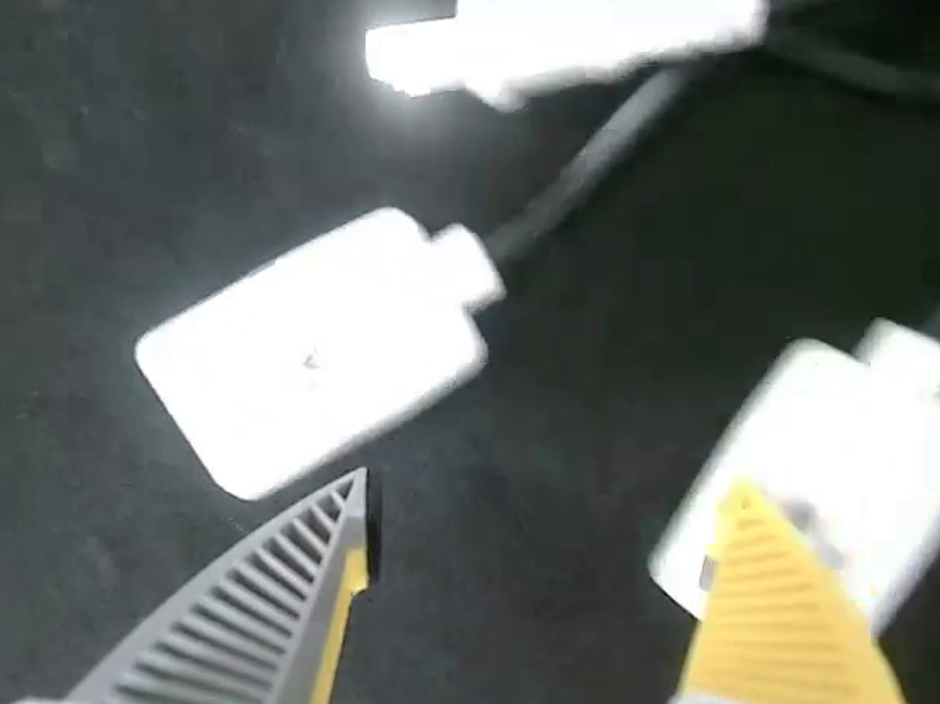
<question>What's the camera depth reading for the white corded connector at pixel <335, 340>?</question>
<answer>It's roughly 12 cm from the lens.</answer>
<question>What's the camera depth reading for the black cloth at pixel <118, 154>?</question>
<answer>It's roughly 13 cm from the lens.</answer>
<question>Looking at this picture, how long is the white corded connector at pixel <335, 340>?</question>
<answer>I'd guess 6 cm.</answer>
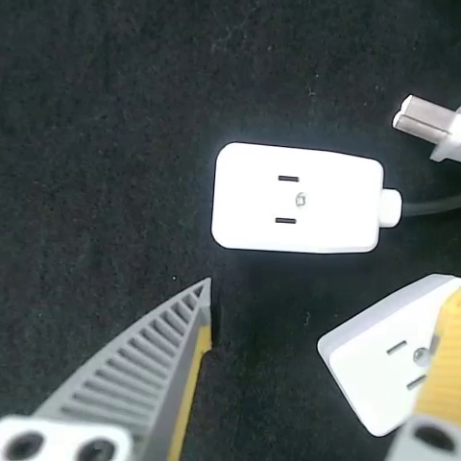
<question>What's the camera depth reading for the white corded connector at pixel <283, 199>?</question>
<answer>It's roughly 12 cm from the lens.</answer>
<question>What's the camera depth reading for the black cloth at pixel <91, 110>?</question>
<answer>It's roughly 14 cm from the lens.</answer>
